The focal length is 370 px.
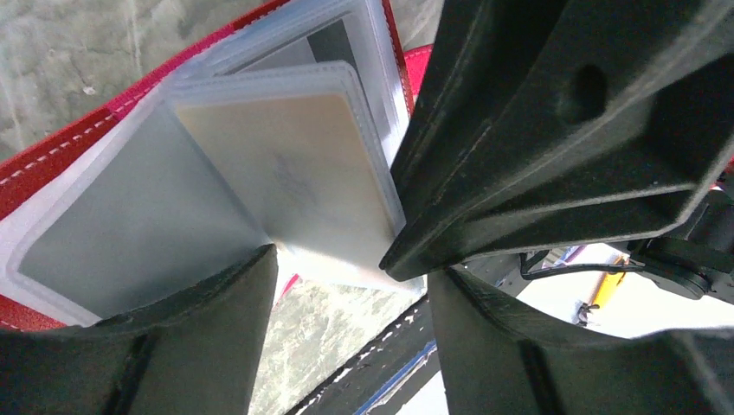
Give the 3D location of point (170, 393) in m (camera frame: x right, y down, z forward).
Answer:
(-0.036, 0.034, 0.068)

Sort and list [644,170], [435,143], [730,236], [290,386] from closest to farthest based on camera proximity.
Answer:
1. [644,170]
2. [435,143]
3. [290,386]
4. [730,236]

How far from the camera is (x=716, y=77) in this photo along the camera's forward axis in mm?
60

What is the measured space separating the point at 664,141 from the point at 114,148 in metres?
0.13

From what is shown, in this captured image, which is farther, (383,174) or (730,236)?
(730,236)

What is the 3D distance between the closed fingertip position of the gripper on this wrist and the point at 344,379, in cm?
14.5

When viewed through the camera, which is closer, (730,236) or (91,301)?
(91,301)

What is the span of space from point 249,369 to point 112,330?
2.14 inches

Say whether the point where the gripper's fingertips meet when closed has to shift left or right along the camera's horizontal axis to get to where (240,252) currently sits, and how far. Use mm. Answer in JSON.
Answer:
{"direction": "left", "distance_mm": 40}

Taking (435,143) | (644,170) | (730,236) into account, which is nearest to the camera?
(644,170)

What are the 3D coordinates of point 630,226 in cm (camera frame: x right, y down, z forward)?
(6.9, 0.5, 9.7)

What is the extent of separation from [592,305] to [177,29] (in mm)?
825

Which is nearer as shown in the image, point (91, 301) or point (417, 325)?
point (91, 301)

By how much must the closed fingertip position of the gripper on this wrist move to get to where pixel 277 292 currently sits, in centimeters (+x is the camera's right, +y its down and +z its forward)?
(-3.3, 2.0, 1.7)

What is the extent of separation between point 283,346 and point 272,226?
0.300 ft

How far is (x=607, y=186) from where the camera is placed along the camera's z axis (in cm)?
8.2

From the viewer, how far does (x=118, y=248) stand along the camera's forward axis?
10.2 cm

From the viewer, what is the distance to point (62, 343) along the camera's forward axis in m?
0.04

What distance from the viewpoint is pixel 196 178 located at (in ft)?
0.38

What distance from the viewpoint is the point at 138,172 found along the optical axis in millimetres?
103

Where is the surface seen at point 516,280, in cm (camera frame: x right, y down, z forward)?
(15.2, 7.2, 37.6)

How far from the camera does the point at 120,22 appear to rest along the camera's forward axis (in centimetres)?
9.7

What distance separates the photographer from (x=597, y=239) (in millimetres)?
100

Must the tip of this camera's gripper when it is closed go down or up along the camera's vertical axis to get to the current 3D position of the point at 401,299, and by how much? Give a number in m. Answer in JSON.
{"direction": "down", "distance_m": 0.044}

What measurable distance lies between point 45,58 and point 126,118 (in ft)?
0.07

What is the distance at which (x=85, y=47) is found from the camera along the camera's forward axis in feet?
0.31
